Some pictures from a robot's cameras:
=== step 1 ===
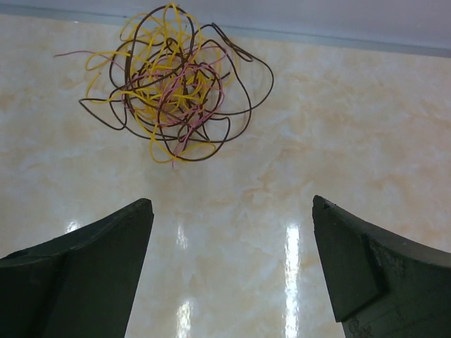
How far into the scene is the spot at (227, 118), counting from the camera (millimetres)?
about 290 millimeters

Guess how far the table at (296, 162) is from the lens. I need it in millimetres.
about 295 millimeters

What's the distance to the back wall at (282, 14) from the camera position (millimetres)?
about 287 millimeters

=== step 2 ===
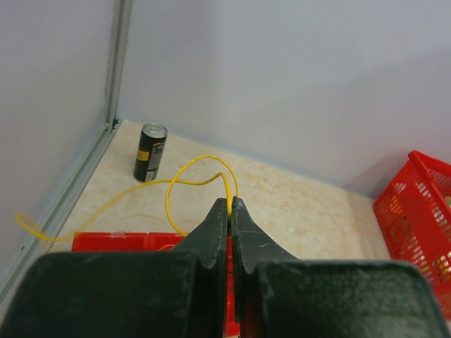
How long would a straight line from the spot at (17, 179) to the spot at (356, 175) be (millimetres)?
about 964 millimeters

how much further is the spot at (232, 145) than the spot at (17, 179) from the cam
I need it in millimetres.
about 481 millimeters

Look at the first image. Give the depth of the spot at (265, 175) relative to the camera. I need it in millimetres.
about 291 millimeters

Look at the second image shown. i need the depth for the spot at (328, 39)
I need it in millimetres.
about 686 millimeters

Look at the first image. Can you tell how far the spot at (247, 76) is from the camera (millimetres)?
about 295 millimeters

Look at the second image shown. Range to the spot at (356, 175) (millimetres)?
about 984 millimeters

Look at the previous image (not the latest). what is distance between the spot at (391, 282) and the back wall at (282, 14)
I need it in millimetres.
about 288 millimeters

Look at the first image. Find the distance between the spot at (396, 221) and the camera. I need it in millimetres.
about 303 millimeters

